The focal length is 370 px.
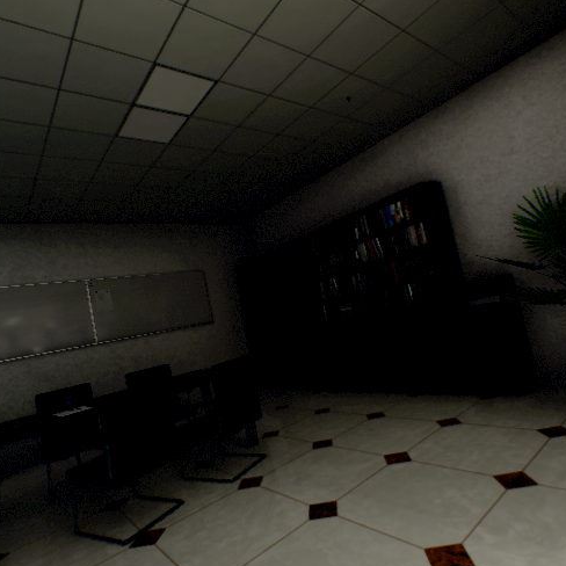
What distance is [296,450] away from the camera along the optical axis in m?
3.10

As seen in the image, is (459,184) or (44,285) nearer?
(459,184)

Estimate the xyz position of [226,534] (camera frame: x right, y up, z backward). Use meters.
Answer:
(-0.32, -1.41, -2.04)

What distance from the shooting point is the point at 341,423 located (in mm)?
3571

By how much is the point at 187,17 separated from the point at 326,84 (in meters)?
1.35

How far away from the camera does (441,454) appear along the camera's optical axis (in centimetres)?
249

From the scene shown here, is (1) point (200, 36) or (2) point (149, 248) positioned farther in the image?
(2) point (149, 248)

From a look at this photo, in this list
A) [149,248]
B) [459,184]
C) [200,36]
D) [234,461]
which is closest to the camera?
[200,36]

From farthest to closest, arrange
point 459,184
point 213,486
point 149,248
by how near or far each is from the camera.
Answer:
point 149,248 → point 459,184 → point 213,486

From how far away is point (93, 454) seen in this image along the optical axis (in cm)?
435

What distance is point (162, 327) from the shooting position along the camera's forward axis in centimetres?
566

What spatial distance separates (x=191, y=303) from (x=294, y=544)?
4.60m

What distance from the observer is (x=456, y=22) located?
2.82 metres

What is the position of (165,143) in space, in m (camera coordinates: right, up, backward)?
(-1.14, 1.35, -3.63)

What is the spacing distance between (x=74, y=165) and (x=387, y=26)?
304cm

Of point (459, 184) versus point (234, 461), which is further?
point (459, 184)

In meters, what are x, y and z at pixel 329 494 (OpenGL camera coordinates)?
(0.29, -1.30, -2.24)

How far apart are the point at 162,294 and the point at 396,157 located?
3856mm

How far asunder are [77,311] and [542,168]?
5541 mm

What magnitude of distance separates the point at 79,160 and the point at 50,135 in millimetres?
489

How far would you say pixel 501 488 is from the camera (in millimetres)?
1934

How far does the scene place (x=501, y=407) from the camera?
10.3 feet

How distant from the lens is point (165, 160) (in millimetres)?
3972
